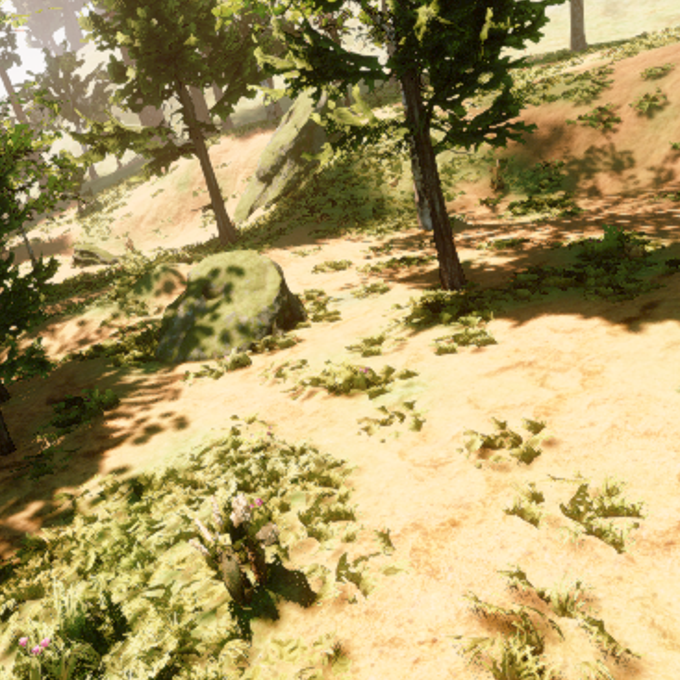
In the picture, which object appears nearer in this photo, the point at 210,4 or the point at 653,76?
the point at 653,76

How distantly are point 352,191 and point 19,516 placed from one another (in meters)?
15.3

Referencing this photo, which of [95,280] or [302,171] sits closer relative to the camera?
[95,280]

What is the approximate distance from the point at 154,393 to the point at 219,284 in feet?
9.97

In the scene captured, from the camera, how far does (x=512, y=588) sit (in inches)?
155

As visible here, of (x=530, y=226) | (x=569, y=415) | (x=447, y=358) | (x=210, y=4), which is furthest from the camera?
(x=210, y=4)

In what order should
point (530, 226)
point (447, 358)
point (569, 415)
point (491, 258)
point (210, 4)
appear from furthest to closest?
point (210, 4)
point (530, 226)
point (491, 258)
point (447, 358)
point (569, 415)

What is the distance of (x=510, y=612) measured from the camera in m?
3.59

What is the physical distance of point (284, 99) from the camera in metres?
46.5

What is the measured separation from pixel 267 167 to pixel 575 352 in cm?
1948

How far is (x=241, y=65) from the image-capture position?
19.7 m

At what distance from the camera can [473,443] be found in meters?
5.47

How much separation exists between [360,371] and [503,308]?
9.66 feet

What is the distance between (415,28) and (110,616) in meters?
7.42

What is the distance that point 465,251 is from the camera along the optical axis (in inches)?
508

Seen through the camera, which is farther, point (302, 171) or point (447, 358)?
point (302, 171)

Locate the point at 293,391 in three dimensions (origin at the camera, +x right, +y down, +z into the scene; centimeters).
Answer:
(-63, 63, 764)

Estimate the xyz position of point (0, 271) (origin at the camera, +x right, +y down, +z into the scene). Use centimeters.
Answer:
(-436, -88, 709)

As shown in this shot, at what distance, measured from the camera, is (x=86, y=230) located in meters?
28.6

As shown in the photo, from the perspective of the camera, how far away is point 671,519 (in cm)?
425

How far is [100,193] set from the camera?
3443cm

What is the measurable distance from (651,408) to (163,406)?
5642 mm

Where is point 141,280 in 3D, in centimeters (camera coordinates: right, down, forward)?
(-490, -148, 1401)
